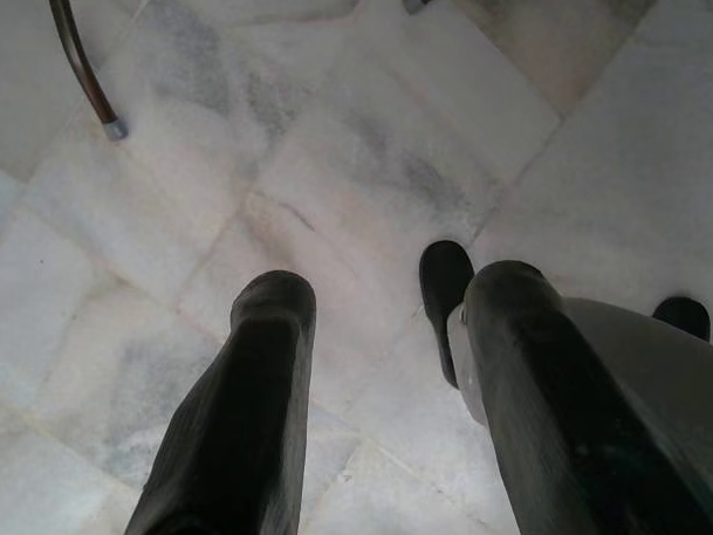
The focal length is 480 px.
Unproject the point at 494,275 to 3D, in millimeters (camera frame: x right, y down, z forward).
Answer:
(28, 2, 97)

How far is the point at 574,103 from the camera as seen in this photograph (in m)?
0.585

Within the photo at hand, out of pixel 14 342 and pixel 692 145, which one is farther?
pixel 14 342

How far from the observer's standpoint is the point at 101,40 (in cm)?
62.3

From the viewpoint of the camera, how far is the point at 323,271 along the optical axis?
2.023ft

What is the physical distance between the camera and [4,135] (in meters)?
0.637

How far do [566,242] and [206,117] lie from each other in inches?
19.03

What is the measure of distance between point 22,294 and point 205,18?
44.3cm

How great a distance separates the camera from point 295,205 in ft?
2.019

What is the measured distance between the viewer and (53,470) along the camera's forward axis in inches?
25.62

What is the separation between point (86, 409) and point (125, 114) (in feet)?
1.312

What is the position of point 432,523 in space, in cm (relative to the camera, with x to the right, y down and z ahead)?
(10.0, 33.8, 62.6)

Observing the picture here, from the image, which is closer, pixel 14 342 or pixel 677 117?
pixel 677 117

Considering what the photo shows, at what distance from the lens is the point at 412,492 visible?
62.6cm

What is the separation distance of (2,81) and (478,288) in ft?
2.534

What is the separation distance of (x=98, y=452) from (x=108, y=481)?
0.138 ft

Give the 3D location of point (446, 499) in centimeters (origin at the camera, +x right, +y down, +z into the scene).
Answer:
(11.8, 30.4, 62.3)

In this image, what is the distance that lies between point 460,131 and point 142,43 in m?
0.428

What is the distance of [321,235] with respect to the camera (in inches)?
24.20

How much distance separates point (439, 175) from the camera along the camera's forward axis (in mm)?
600
